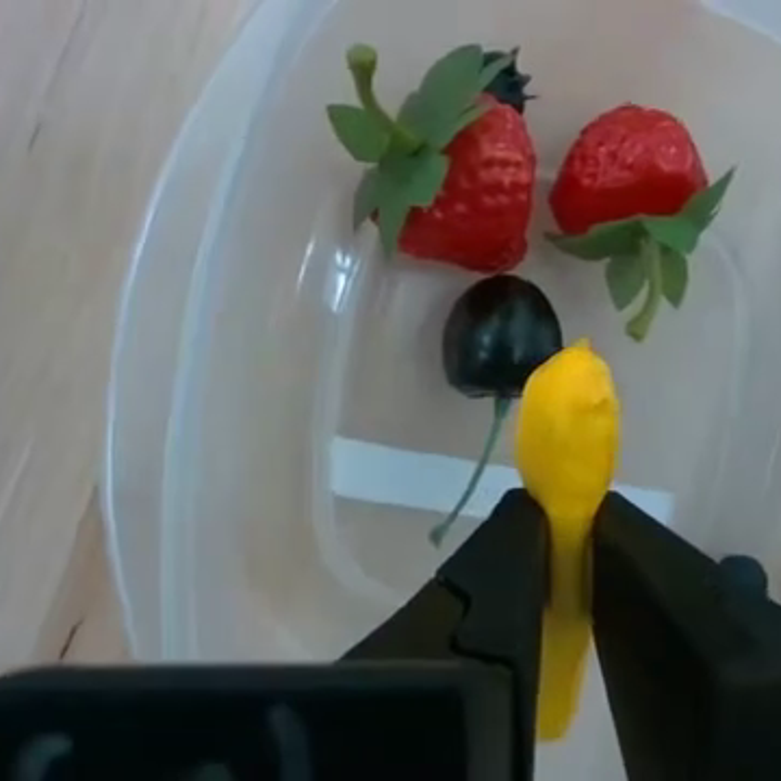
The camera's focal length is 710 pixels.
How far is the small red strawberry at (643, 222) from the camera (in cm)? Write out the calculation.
Real span ~ 3.1 cm
Opposite edges: (555, 187), (698, 244)
Apparent span = sqrt((698 - 555)**2 + (244 - 187)**2) = 154 px
Depth = focal length * real span / apparent span = 710 * 3.1 / 154 = 14.3 cm
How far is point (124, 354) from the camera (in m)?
0.13
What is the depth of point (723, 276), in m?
0.19
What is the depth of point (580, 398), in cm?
9.9
